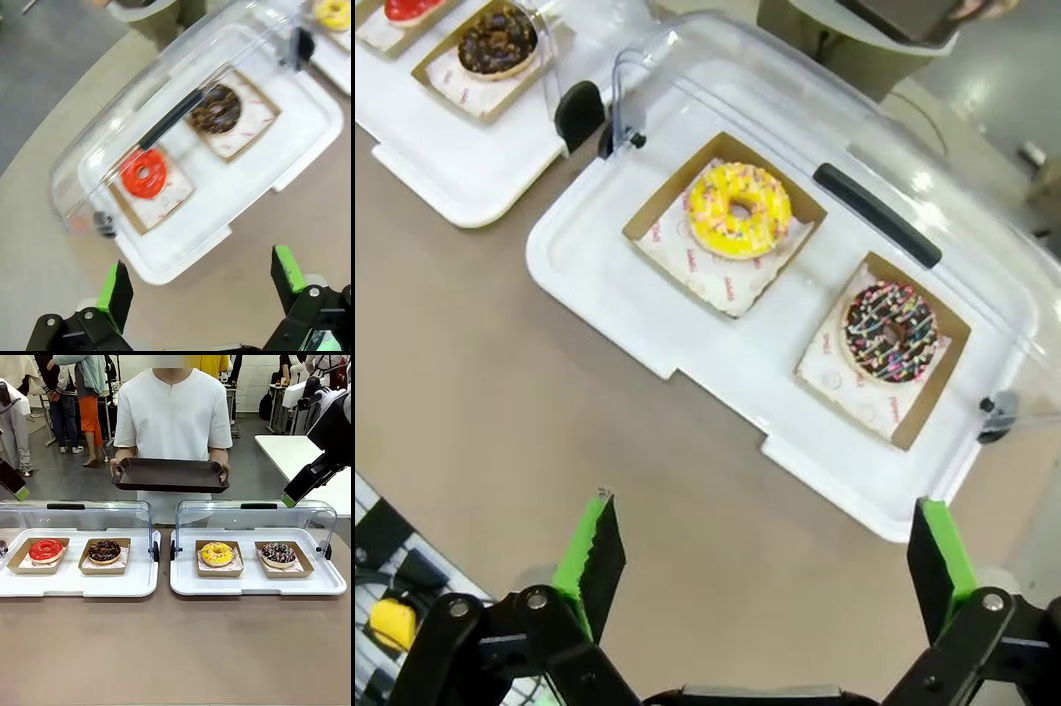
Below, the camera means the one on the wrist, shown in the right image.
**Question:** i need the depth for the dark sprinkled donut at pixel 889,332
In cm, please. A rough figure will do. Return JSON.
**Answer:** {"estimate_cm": 47}

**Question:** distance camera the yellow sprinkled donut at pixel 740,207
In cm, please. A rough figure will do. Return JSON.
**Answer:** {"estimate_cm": 49}

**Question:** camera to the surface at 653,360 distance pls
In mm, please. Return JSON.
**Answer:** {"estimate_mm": 450}

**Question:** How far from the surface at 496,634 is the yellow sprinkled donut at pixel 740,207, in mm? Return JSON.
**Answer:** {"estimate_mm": 455}

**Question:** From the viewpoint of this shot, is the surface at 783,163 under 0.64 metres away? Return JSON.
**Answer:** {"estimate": true}

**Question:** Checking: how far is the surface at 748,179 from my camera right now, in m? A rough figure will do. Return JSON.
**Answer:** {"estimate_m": 0.47}

